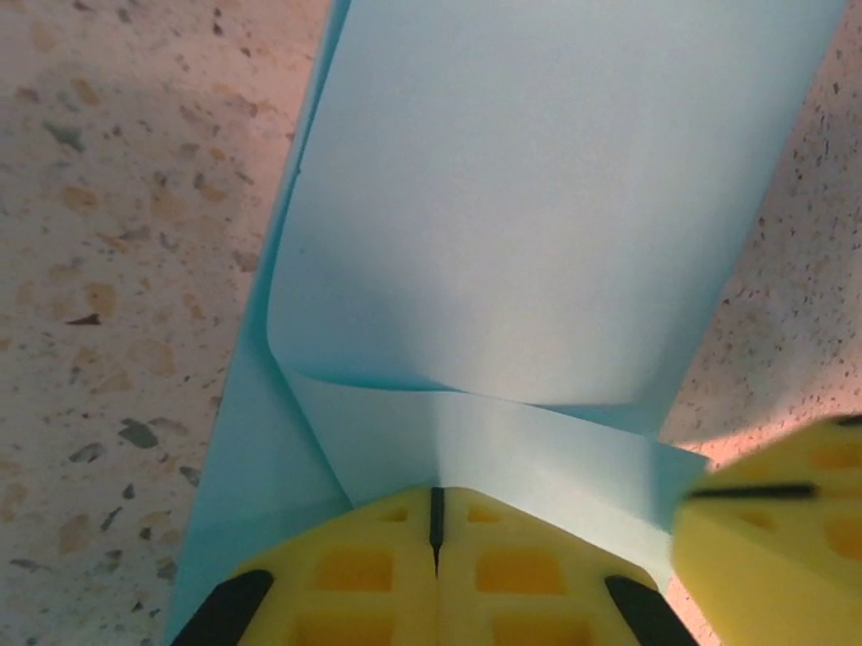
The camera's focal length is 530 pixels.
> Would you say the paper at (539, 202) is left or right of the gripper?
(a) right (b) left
a
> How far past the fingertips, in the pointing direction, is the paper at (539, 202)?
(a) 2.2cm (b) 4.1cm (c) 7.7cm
a
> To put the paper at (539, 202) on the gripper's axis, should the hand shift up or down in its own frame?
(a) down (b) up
b
